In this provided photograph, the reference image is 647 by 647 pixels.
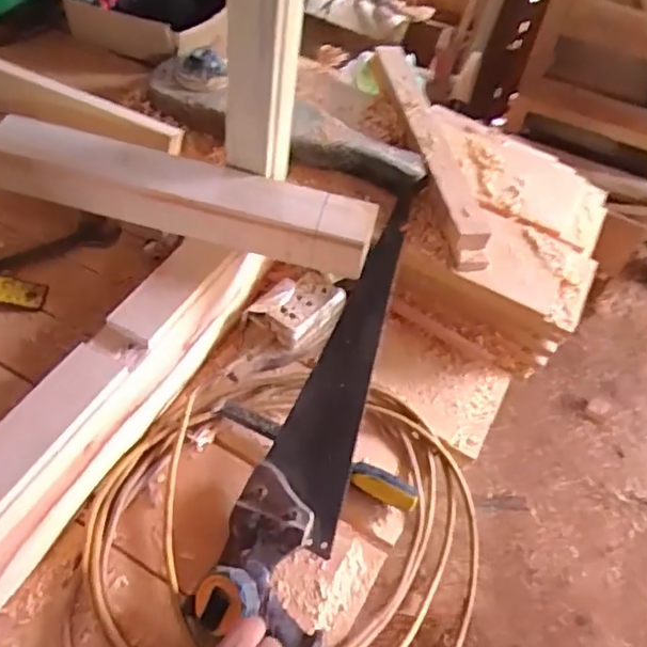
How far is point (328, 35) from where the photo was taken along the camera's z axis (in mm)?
2395

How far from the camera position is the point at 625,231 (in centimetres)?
208.2

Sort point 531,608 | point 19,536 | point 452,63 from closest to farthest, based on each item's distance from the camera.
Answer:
point 19,536 < point 531,608 < point 452,63

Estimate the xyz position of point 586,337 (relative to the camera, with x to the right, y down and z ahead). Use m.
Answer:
(0.868, 0.050, 2.061)

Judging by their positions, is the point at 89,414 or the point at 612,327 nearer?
the point at 89,414

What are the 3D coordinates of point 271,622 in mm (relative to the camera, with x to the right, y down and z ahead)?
(-49, 281, 557)

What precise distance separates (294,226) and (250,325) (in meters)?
0.176

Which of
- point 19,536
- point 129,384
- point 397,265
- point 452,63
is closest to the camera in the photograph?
point 19,536

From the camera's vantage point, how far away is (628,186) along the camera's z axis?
2.206 m

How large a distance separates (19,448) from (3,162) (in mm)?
360

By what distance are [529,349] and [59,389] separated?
0.593m

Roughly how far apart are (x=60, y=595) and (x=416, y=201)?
0.667 metres

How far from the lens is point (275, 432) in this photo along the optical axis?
70.0cm

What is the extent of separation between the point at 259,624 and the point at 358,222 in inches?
16.25

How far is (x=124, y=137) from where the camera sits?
2.451 ft

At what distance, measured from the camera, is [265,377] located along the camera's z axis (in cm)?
76.6

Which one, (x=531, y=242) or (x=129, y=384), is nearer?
(x=129, y=384)

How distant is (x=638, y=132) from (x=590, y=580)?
1501 millimetres

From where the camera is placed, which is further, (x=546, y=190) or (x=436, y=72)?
(x=436, y=72)

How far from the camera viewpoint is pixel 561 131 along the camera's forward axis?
2245 mm

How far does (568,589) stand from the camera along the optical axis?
151.3 cm

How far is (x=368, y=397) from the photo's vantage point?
0.752 m

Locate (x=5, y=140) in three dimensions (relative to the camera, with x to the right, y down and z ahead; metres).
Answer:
(-0.365, -0.210, 0.685)
